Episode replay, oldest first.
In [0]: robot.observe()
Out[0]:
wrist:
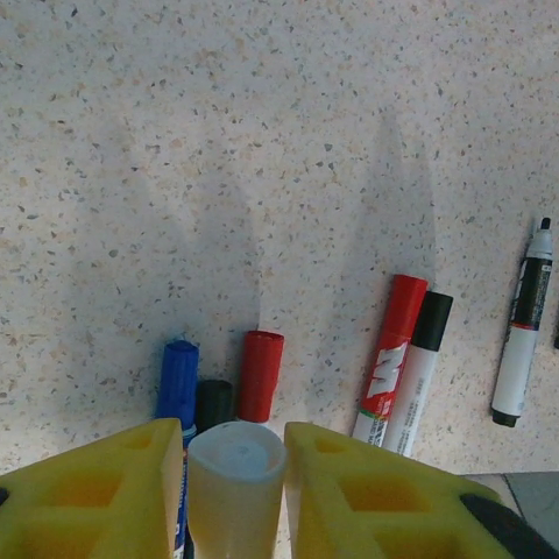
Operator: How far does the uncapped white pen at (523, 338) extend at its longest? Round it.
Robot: 0.13 m.
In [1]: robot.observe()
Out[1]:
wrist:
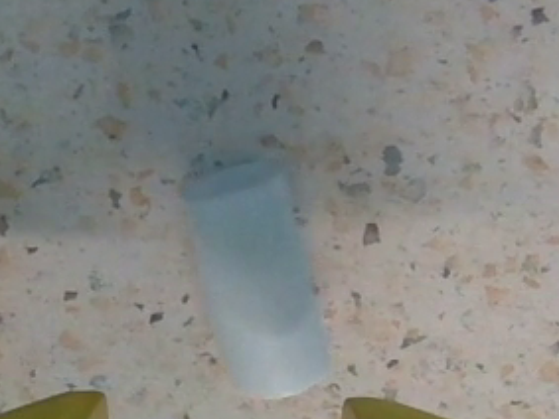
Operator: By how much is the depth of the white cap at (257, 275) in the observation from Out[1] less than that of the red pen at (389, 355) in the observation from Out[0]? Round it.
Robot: 0.11 m.
